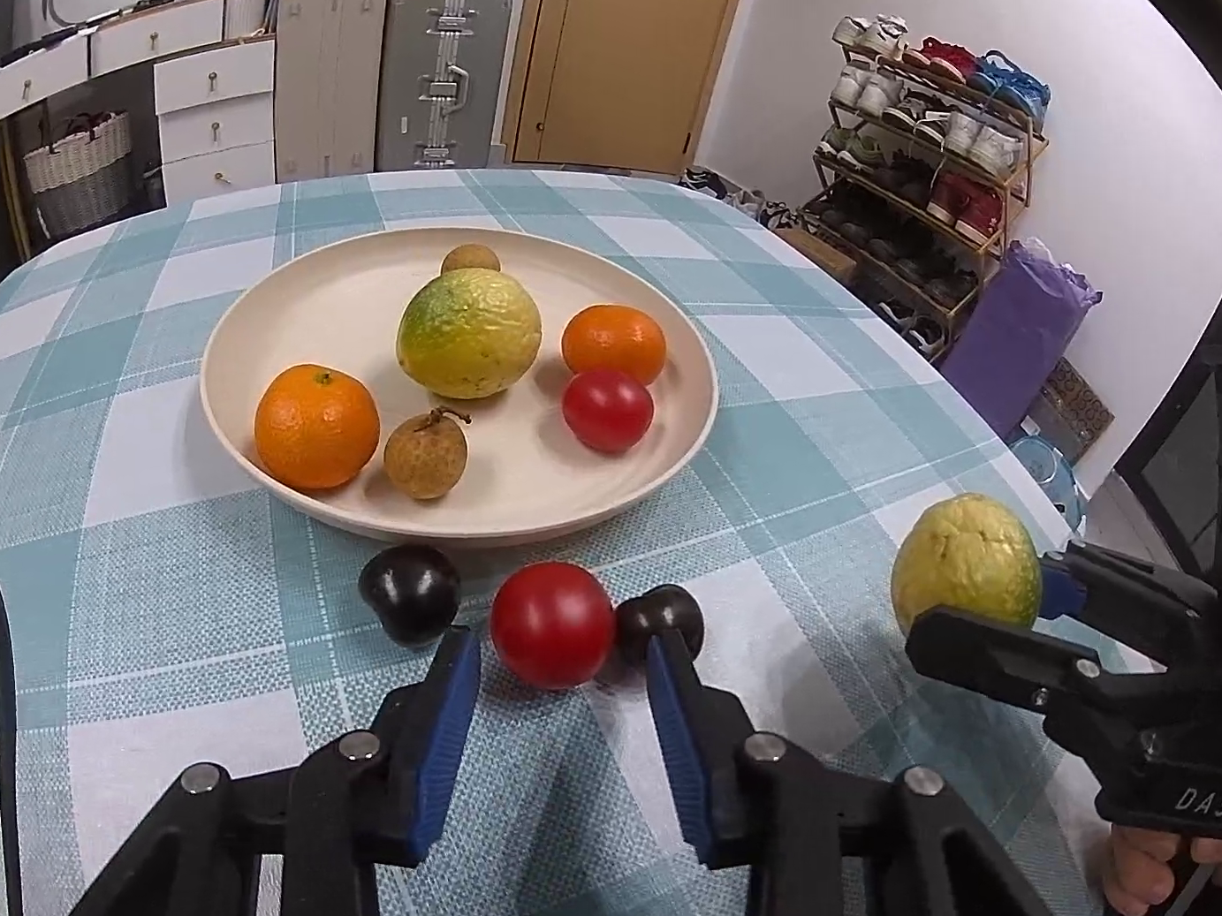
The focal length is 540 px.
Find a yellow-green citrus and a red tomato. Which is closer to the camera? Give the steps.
Yellow-green citrus: at (471, 332), depth ≈ 21.1 cm
Red tomato: at (555, 619), depth ≈ 15.6 cm
Depths: 15.6 < 21.1
Closer to the camera: red tomato
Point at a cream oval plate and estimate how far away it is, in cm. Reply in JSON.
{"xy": [329, 308], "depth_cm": 27.7}
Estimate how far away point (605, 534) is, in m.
0.221
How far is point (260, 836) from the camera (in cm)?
6.2
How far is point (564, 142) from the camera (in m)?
2.177
